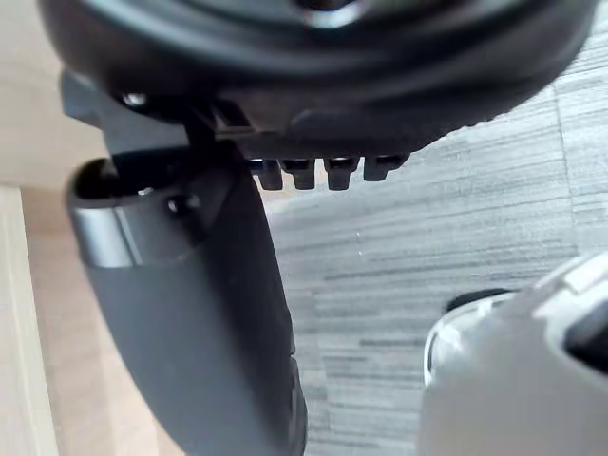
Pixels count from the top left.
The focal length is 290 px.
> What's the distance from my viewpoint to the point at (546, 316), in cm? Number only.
15.1
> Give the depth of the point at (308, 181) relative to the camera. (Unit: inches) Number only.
4.9
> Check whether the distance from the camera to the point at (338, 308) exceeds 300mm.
Yes.
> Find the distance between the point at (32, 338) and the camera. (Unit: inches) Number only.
11.0
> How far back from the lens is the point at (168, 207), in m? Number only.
0.046
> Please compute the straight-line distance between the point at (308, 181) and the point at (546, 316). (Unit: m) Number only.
0.145
